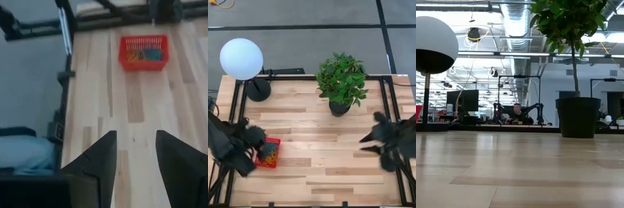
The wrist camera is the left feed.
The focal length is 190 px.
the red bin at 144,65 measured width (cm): 15.5
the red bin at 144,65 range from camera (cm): 58.5
